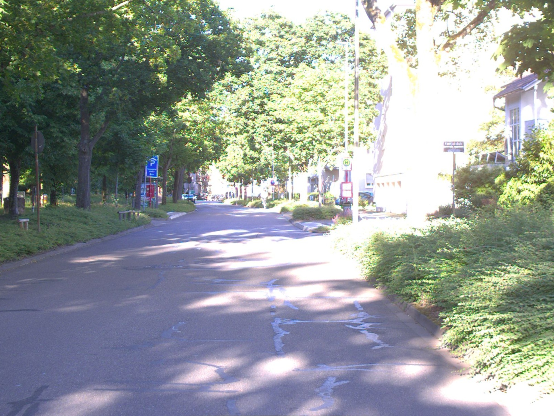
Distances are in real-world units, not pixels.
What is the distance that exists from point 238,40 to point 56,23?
1559cm

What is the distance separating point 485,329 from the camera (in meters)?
10.4

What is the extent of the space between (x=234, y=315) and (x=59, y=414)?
6727mm

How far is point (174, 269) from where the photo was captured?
76.0 ft

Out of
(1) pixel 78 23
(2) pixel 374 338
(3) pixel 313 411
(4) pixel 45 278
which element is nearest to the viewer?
(3) pixel 313 411

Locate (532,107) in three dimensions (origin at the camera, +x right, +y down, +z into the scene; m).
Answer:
(10.78, -4.18, 50.11)

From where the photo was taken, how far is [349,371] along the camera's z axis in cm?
1042

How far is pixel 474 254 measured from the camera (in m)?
13.0

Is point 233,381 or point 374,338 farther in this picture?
point 374,338

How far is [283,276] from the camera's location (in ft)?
70.3

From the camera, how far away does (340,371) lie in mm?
10410

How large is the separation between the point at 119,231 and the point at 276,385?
33134 millimetres

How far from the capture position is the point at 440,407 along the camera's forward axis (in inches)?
341

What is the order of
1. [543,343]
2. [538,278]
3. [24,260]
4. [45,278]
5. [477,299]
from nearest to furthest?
[543,343], [538,278], [477,299], [45,278], [24,260]

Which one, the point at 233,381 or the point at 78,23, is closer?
the point at 233,381

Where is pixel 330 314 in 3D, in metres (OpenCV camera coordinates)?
(0.69, 1.35, 15.23)

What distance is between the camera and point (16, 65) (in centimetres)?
2898

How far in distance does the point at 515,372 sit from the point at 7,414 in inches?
151

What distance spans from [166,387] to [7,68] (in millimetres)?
20025

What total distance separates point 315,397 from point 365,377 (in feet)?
3.88

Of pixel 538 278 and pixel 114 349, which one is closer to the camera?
pixel 538 278

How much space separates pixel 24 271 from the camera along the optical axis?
925 inches

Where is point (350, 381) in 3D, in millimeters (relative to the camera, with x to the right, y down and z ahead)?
(608, 1419, 9813)
